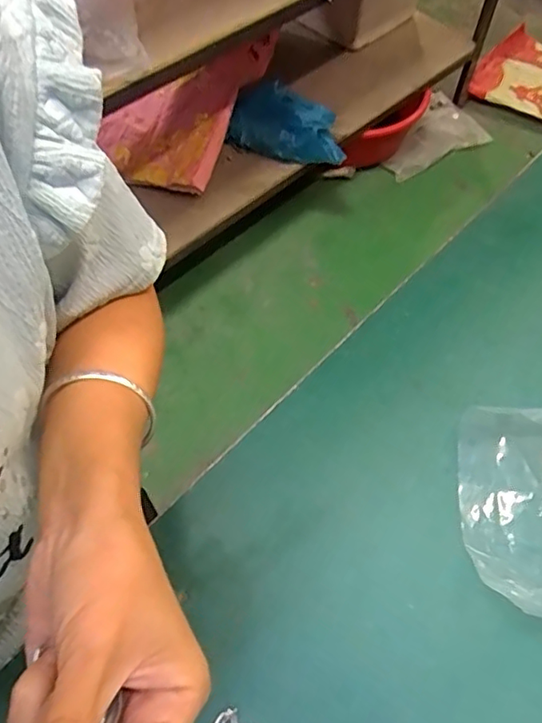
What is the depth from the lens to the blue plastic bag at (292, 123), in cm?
125.4
